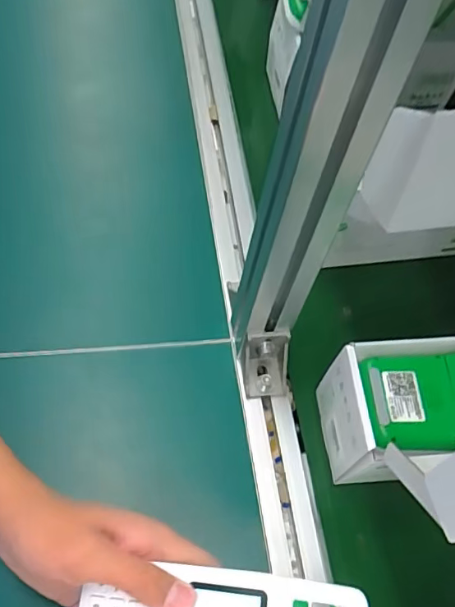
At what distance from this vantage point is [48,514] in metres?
0.24

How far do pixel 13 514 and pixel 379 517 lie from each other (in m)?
0.33

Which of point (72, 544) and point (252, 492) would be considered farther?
point (252, 492)

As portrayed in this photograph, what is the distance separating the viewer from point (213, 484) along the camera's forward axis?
40.3 cm

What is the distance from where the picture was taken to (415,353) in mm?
396

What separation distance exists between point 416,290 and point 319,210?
331mm

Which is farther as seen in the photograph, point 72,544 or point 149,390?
point 149,390

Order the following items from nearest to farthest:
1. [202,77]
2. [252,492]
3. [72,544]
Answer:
[72,544], [252,492], [202,77]

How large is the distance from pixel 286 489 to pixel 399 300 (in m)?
0.32

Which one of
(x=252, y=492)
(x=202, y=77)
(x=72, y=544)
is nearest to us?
(x=72, y=544)

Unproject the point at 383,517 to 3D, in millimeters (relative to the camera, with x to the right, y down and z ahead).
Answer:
(143, 196, 430)

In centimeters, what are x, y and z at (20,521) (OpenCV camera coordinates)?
(-11.3, 11.8, 23.9)

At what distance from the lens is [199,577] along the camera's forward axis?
244 mm

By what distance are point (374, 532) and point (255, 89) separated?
1.898 ft

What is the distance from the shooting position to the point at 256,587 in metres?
0.24

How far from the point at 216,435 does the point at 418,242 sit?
27.0 centimetres

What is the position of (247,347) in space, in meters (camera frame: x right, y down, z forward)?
(0.016, 0.042, 0.417)

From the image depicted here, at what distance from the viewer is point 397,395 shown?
0.37m

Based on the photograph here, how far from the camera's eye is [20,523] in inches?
9.38

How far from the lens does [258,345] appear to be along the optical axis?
1.388 ft

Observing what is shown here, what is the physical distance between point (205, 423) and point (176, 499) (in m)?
0.07

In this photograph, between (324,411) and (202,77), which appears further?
(202,77)

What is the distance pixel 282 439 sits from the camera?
40.7 cm
